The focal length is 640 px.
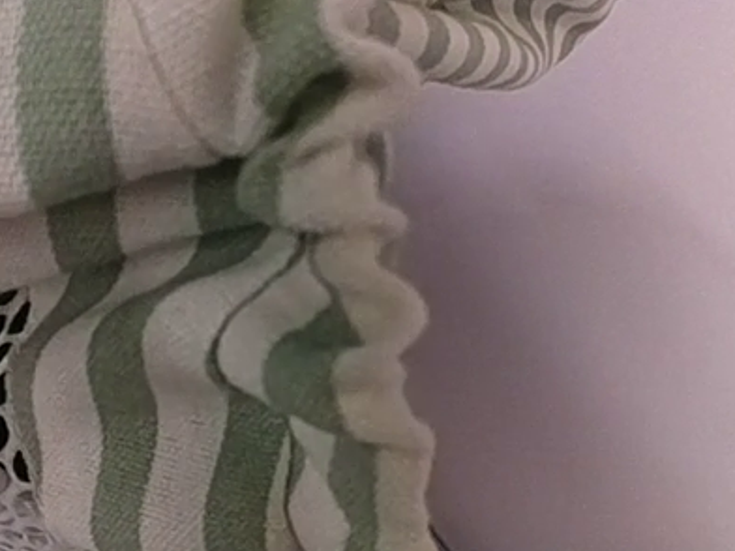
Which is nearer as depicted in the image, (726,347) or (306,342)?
(306,342)

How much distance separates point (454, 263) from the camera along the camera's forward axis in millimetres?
522

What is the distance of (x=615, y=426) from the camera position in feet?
1.440

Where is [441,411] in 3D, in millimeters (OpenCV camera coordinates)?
(64, 119, 548)

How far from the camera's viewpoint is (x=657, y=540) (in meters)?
0.421

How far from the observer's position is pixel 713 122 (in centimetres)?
37.0

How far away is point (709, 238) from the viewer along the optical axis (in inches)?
15.00

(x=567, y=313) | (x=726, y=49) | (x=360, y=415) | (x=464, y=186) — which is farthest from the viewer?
(x=464, y=186)

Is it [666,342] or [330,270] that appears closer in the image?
[330,270]

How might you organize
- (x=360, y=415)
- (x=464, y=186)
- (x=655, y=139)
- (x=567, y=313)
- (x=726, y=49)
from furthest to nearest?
(x=464, y=186), (x=567, y=313), (x=655, y=139), (x=726, y=49), (x=360, y=415)

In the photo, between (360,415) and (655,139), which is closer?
(360,415)

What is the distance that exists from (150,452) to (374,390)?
0.037 metres

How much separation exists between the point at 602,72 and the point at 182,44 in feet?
1.392

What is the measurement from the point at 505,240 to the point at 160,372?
1.408ft

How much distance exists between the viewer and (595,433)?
1.478ft

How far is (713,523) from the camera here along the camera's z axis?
1.276ft

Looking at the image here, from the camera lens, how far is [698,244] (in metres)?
0.386

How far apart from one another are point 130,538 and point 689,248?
0.400 m

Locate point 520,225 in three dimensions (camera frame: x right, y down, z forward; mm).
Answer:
(116, -38, 478)

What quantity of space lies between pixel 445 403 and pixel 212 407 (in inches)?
18.85

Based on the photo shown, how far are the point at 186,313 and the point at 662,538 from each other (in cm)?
45.8

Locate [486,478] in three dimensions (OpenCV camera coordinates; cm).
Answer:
(10.1, 17.4, 52.3)

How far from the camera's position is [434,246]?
21.08 inches
